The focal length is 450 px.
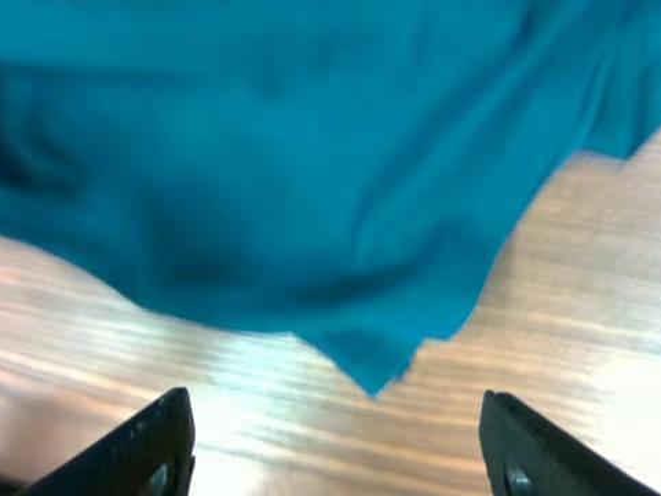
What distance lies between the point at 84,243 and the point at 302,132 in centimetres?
17.9

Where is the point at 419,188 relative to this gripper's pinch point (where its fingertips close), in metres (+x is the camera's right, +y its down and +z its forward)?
(0.045, -0.067, 0.145)

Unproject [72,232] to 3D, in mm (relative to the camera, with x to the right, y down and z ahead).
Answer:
(-179, -11, 316)

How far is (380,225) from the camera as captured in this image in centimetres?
25.1

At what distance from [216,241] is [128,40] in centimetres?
12.8

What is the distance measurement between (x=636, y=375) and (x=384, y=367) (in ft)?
0.453

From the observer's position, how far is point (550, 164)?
8.57 inches

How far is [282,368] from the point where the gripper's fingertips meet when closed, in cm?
21.1

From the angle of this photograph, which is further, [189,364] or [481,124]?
[189,364]

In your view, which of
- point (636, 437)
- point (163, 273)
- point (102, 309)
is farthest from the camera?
point (102, 309)

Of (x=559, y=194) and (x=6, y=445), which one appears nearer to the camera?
(x=559, y=194)

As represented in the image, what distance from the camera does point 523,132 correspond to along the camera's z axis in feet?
0.712

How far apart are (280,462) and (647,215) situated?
27.9cm

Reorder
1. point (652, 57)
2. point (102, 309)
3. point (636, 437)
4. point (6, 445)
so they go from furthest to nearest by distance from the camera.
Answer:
point (6, 445) → point (102, 309) → point (636, 437) → point (652, 57)

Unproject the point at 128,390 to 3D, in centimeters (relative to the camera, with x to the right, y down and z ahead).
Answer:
(-15.3, 10.9, 34.5)

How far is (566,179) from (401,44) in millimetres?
107

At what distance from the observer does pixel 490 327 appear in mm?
249

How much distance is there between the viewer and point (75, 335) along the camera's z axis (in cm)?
34.4

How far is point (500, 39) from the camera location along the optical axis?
8.23 inches

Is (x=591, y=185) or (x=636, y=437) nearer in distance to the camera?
(x=591, y=185)

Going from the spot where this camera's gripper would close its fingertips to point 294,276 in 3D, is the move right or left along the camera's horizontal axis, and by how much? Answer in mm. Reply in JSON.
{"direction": "left", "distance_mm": 25}

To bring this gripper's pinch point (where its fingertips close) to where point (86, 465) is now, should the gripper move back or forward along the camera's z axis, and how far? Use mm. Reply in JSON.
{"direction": "back", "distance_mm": 33}

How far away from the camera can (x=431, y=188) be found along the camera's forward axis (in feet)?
0.780

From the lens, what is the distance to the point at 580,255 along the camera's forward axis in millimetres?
226

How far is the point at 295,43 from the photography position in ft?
0.779

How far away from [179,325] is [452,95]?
229 mm

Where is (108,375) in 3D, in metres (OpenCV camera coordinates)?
(-0.170, 0.097, 0.346)
